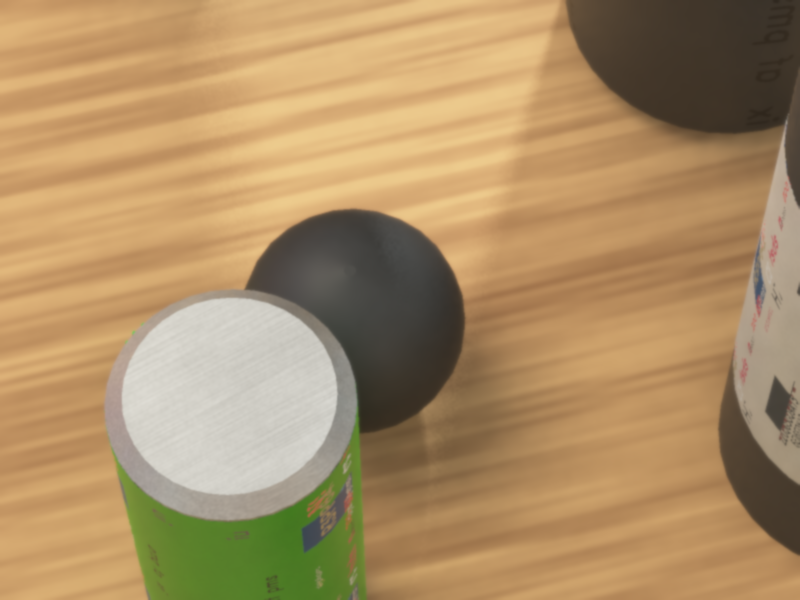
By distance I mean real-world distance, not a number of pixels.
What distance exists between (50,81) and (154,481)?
0.222 m

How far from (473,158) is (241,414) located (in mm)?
197

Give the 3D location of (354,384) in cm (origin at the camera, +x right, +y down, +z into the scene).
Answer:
(-1.0, 1.8, 60.7)

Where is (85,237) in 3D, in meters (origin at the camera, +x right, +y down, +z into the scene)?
(-0.084, -0.017, 0.769)

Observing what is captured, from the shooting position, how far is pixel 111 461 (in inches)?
29.15

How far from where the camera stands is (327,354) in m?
0.606

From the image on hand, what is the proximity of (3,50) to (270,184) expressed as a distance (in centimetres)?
8.5

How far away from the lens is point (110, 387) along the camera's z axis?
606mm

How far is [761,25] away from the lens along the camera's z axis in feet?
2.378

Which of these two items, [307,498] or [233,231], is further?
[233,231]

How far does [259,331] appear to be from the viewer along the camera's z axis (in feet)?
1.995

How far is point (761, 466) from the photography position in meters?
0.705

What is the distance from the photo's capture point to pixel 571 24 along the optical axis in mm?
787

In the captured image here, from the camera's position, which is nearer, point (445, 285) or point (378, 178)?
point (445, 285)

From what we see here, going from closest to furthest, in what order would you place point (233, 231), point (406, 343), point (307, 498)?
point (307, 498), point (406, 343), point (233, 231)

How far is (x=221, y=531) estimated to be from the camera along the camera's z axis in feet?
1.967

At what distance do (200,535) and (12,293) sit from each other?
17.7cm
